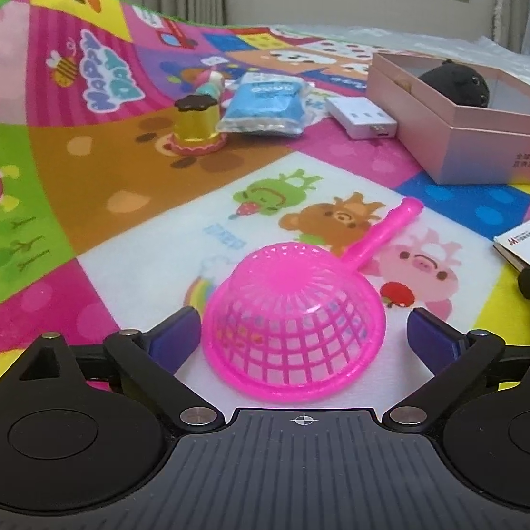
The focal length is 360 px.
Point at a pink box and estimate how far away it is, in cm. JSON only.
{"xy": [492, 136], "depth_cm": 24.8}
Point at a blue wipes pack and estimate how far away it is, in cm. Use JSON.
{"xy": [266, 108], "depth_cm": 30.7}
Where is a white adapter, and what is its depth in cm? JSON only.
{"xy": [361, 117], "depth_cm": 33.1}
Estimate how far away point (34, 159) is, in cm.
25.0
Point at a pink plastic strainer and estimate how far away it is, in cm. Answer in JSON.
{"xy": [297, 341], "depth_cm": 12.4}
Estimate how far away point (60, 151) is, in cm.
27.5
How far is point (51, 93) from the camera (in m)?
0.295
